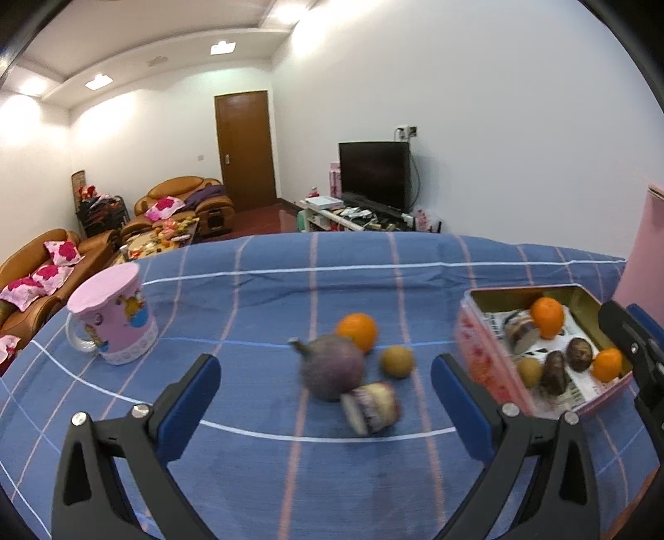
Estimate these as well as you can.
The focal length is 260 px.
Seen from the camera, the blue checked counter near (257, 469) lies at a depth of 13 cm.
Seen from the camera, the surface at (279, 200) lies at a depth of 436 cm.
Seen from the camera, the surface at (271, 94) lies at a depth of 341 cm.
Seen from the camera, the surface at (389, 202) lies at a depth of 158 cm.
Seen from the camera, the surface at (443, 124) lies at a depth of 112 cm.
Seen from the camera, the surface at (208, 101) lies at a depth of 300 cm.
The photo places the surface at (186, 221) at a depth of 194 cm.
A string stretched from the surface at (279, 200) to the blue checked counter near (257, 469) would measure 460 cm.
